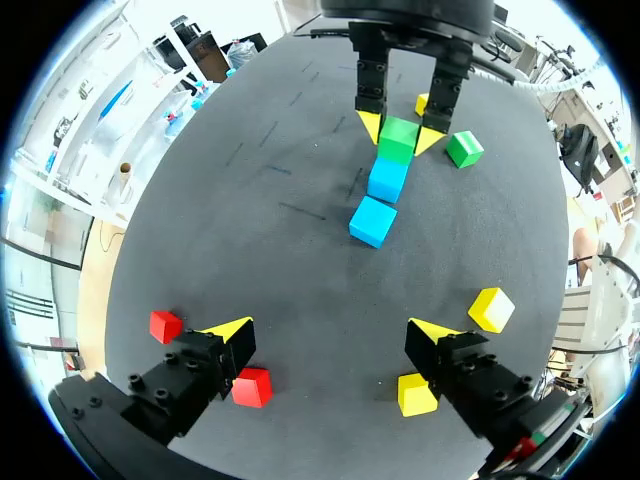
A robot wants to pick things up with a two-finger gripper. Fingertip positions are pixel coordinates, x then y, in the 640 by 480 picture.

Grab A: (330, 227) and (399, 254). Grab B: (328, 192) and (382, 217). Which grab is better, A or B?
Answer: A

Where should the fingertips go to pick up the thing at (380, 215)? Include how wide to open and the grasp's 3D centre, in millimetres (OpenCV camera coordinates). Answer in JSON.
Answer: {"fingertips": [[345, 214], [397, 240]], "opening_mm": 53, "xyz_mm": [38, -16, 187]}

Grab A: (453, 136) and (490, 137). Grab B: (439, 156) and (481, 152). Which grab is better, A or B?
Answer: B

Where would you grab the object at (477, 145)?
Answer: [[442, 131], [477, 180]]

